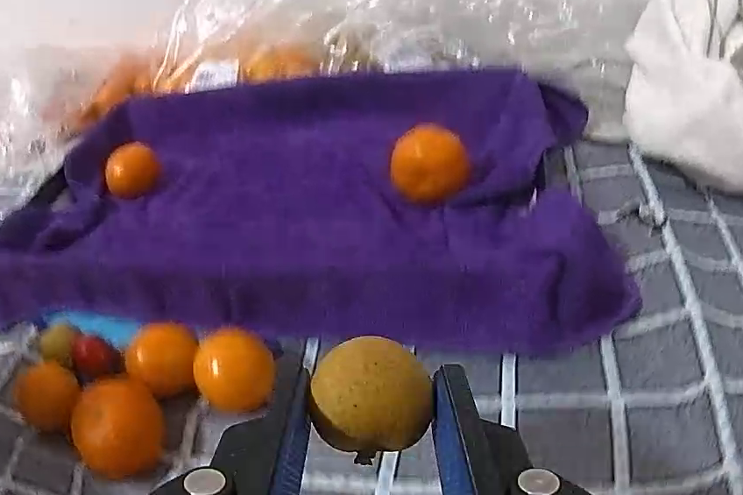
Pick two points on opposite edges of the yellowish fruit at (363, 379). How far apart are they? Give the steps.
Physical span ≈ 2.5 cm
Edge pixels: (348, 340), (390, 451)
Apparent span = √((390 − 348)² + (451 − 340)²) = 119 px
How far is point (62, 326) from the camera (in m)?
0.243
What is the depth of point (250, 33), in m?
0.475
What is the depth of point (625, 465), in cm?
16.5
